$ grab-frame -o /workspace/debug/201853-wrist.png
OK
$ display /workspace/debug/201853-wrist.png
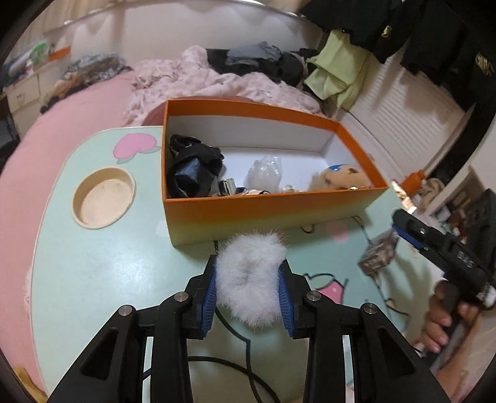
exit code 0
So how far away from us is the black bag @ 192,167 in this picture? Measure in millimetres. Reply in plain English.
Around 138 mm.

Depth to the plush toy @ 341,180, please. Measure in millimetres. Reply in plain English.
174 mm.

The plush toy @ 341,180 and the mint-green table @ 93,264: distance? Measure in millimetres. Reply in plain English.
About 245 mm apart.

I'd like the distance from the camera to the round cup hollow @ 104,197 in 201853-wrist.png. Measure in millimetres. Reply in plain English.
It's 165 mm away.

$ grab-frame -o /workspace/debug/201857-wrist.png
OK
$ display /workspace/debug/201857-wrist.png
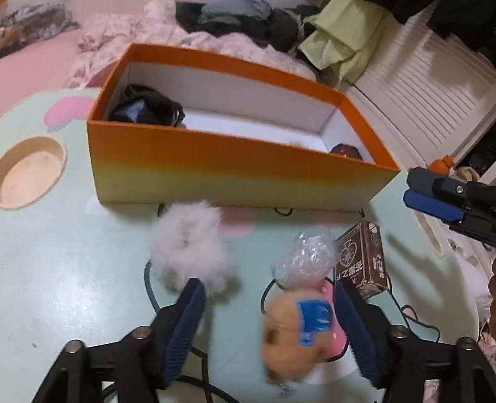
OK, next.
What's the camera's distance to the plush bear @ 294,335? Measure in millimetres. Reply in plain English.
114 mm.

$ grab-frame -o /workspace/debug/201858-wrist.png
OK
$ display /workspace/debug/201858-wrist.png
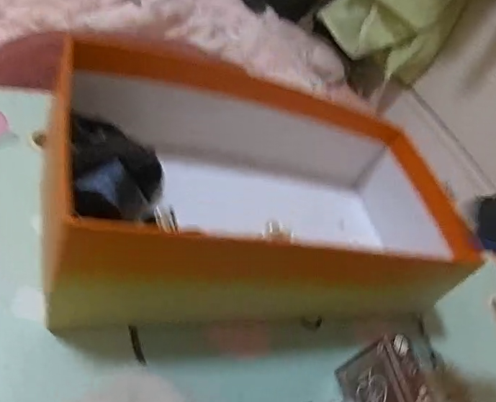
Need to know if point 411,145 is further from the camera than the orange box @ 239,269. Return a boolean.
true

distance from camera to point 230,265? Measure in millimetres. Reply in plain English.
Its depth is about 164 mm.

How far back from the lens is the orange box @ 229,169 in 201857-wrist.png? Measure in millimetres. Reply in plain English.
The depth is 150 mm.

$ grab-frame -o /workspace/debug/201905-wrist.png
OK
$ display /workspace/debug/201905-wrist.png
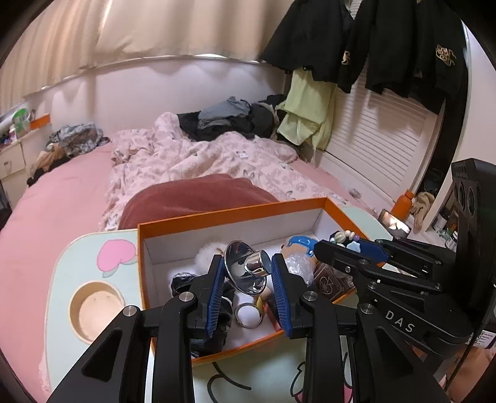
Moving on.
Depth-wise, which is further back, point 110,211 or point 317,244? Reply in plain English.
It's point 110,211.

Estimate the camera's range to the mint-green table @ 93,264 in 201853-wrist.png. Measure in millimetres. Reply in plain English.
Depth: 119 mm.

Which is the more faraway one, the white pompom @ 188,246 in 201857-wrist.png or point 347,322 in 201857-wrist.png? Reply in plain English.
Farther: the white pompom @ 188,246 in 201857-wrist.png

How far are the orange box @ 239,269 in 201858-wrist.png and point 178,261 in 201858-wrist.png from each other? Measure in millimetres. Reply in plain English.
Roughly 27 mm.

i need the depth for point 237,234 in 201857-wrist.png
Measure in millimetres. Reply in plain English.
Close to 175 mm.

